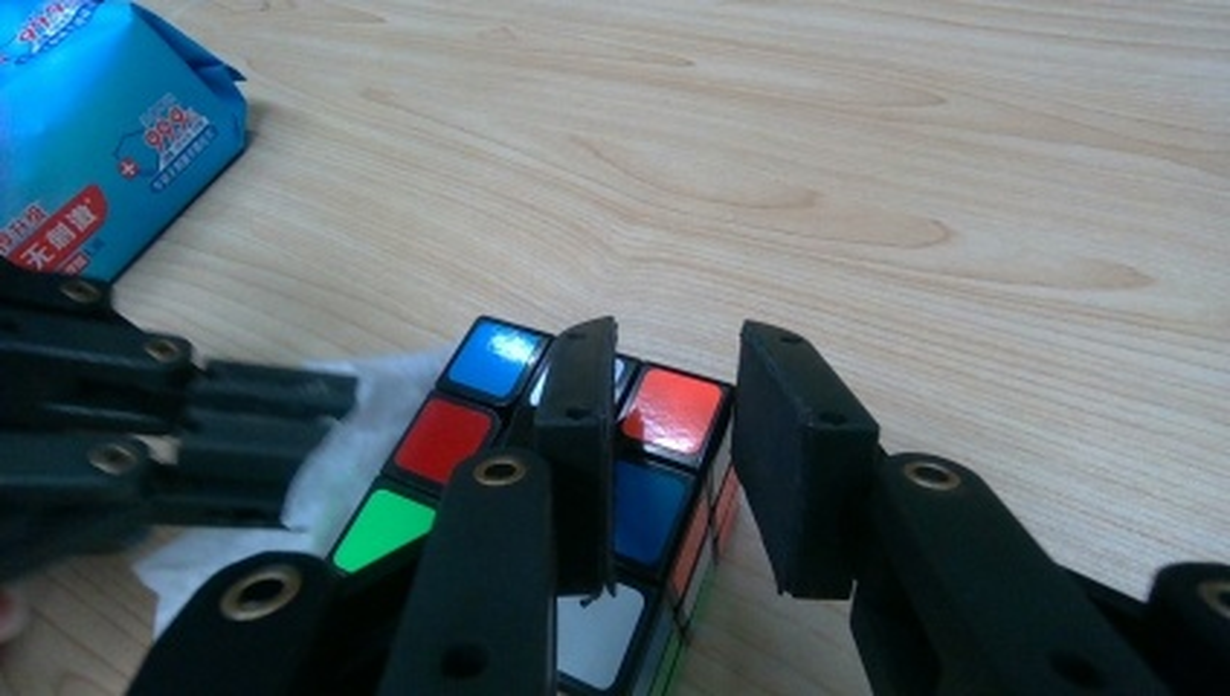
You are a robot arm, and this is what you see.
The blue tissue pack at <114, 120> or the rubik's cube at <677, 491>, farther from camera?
blue tissue pack
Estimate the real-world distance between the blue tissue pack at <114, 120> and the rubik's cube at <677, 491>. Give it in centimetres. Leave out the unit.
25.3
